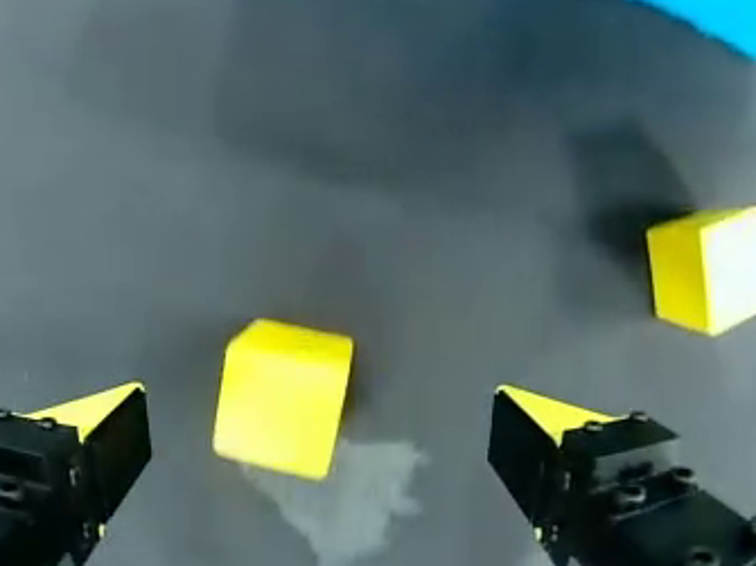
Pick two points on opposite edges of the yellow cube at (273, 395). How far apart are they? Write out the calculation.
True span ≈ 3.1 cm
Edges: (219, 384), (343, 411)
Apparent span = √((343 − 219)² + (411 − 384)²) = 127 px
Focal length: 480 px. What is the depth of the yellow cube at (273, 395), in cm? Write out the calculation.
Distance from the camera = focal length × true span / apparent span = 480 × 3.1 / 127 = 11.7 cm
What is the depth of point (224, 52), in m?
0.14
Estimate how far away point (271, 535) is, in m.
0.14
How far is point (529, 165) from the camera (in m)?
0.14
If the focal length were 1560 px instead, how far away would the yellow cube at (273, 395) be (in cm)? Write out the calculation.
Distance from the camera = focal length × true span / apparent span = 1560 × 3.1 / 127 = 38.1 cm
